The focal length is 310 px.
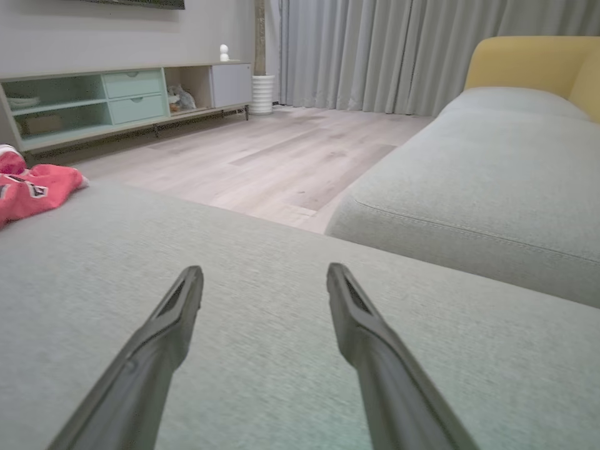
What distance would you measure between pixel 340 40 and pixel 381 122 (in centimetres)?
113.8

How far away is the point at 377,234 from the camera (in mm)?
486

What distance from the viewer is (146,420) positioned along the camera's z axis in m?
0.059

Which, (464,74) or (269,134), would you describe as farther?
(464,74)

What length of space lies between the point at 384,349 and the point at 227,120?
3226mm

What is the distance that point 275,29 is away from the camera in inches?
138.02

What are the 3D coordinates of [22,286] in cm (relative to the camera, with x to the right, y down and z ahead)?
(-21.5, 4.7, 20.9)

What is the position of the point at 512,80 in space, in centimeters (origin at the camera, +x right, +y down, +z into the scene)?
(142.4, -96.6, 229.5)

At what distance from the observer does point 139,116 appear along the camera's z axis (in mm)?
2001

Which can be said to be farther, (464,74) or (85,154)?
(464,74)

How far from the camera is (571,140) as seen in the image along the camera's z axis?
0.790 metres

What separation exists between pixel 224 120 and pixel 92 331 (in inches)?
122.98

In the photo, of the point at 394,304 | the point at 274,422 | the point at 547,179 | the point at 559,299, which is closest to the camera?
the point at 274,422

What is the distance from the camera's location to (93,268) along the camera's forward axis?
0.235 metres

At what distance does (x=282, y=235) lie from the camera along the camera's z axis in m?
0.314

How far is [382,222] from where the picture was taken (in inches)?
19.13

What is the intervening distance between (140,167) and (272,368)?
1815mm
